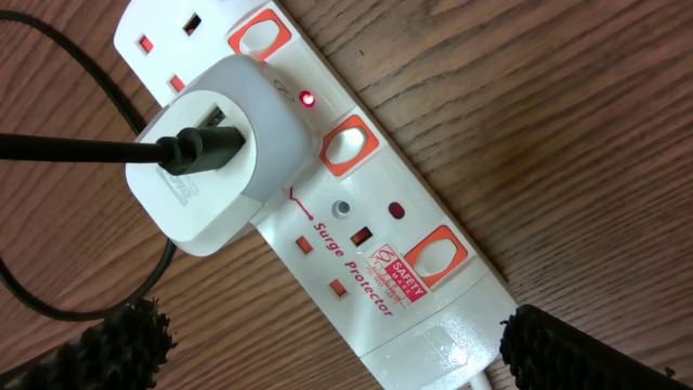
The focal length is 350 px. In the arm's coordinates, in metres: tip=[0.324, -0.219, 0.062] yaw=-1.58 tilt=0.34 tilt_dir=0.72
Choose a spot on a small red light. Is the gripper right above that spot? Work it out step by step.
Small red light: pixel (306, 96)
Spot straight below the gripper: (369, 263)
Offset right in the picture: about -0.026 m
Offset up in the picture: about 0.063 m
Picture right, in the arm's axes = (cos(yaw), sin(yaw)) = (cos(-1.58), sin(-1.58)) = (-0.009, -1.000)
Picture up, in the arm's axes = (-sin(yaw), cos(yaw)) = (1.000, -0.009)
Move = offset right * picture right + offset up * picture up = -0.026 * (-0.009, -1.000) + 0.063 * (1.000, -0.009) = (0.063, 0.025) m
Target = tip + move = (0.324, -0.219) + (0.063, 0.025) = (0.387, -0.194) m
Length of the move = sqrt(0.063^2 + 0.025^2) = 0.068 m
Lined up (within 0.02 m)? 0.068 >= 0.02, so no
